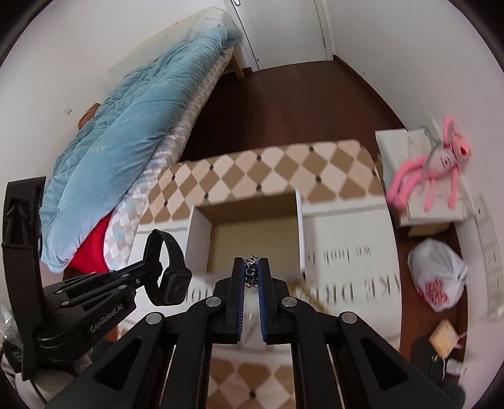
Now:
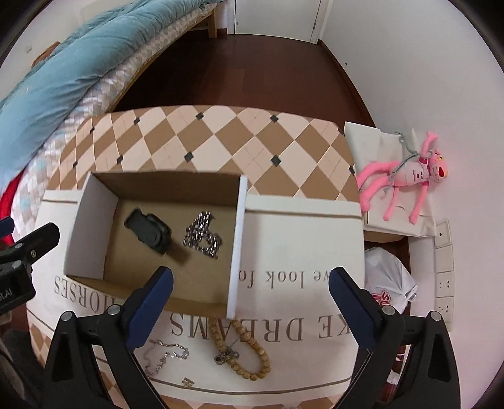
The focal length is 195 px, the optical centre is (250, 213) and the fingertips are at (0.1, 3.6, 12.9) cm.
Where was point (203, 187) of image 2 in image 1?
[271, 205]
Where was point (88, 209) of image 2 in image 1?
[196, 232]
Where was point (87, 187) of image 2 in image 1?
[193, 217]
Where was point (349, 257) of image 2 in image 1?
[380, 234]
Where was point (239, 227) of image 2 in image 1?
[301, 226]
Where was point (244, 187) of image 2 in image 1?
[299, 199]
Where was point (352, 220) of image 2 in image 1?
[380, 208]
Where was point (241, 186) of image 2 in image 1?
[297, 198]
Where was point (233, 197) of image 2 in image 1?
[293, 208]
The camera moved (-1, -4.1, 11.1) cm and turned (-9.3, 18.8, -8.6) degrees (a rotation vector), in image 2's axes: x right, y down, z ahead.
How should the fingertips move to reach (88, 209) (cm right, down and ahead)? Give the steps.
In image 1: (196, 232)
Lens distortion: too large to triangulate
Depth by eye ≈ 16.2 cm
Right of the camera ≈ -18.0 cm
Down from the camera ≈ -0.5 cm
Offset = (right, down, depth) - fingertips = (-18.0, -0.5, 16.2) - (0.1, 3.6, 12.9) = (-18.1, -4.1, 3.3) cm
Would the fingertips close on that exact spot? no
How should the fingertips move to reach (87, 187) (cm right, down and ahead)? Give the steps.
In image 1: (193, 217)
Lens distortion: too large to triangulate
Depth by eye ≈ 15.7 cm
Right of the camera ≈ -17.9 cm
Down from the camera ≈ -2.9 cm
Offset = (right, down, depth) - fingertips = (-17.9, -2.9, 15.7) - (0.1, 3.6, 12.9) = (-18.0, -6.5, 2.8) cm
Would the fingertips close on that exact spot? no
